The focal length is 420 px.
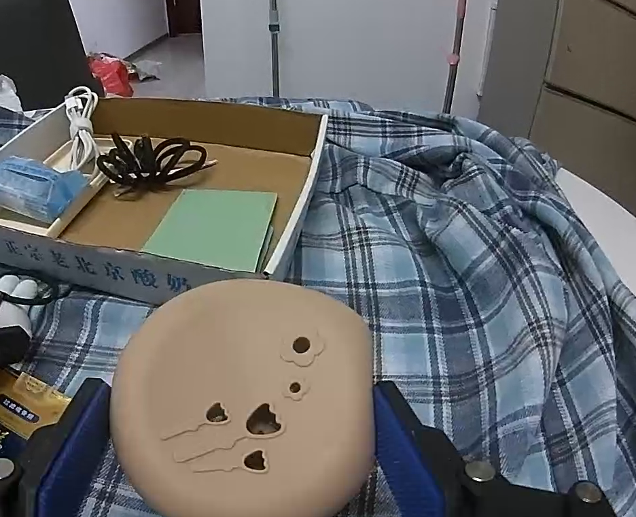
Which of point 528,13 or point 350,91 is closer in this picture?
point 528,13

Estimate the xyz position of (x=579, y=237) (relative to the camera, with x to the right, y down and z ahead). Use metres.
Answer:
(0.174, -0.015, 0.235)

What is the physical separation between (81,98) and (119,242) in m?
0.18

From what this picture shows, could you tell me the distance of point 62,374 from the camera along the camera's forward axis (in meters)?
0.17

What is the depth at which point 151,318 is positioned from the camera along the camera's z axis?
0.391 feet

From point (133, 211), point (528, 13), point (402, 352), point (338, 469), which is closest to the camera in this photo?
point (338, 469)

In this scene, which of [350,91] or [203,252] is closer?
[203,252]

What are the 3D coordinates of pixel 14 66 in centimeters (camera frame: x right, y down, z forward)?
(-74.4, -51.5, 77.7)

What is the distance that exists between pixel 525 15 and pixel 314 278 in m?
1.06

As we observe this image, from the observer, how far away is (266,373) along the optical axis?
113mm

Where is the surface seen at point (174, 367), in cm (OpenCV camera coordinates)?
(-4.0, 3.1, 10.9)

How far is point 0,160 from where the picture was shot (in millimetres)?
250

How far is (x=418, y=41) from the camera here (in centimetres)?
119.2

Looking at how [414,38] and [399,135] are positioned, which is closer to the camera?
[399,135]

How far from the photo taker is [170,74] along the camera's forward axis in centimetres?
271.1

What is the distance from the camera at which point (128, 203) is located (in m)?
0.27

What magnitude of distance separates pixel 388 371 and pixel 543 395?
78 millimetres

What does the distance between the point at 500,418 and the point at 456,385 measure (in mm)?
38

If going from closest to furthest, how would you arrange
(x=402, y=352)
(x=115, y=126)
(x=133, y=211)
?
1. (x=402, y=352)
2. (x=133, y=211)
3. (x=115, y=126)

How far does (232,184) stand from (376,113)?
0.16 metres

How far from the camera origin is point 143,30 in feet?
10.09

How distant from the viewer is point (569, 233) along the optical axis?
0.23 metres

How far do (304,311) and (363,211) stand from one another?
17.7 cm
